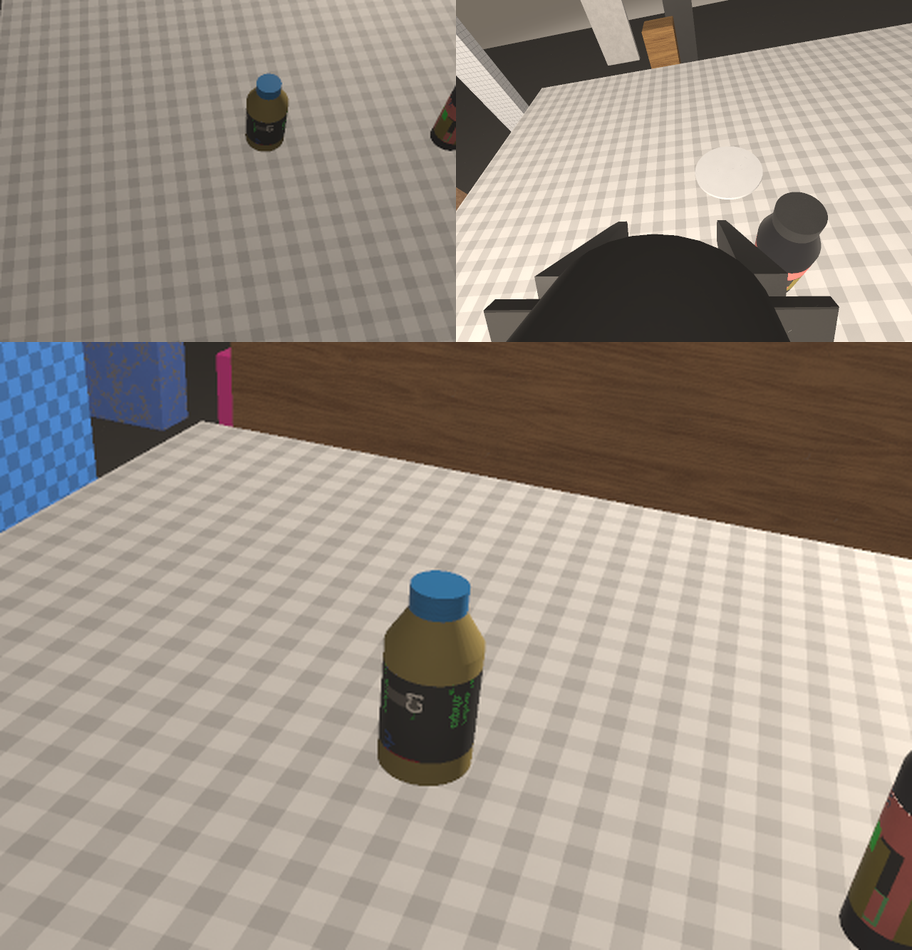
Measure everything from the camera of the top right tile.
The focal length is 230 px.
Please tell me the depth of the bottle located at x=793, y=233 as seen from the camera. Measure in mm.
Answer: 135 millimeters
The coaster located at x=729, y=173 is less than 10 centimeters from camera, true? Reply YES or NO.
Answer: NO
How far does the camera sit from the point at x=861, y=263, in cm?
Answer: 23.2 centimeters
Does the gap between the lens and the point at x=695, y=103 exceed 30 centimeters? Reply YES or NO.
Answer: YES
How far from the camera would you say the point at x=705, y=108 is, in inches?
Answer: 17.4 inches
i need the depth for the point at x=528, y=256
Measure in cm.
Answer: 29.8 centimeters
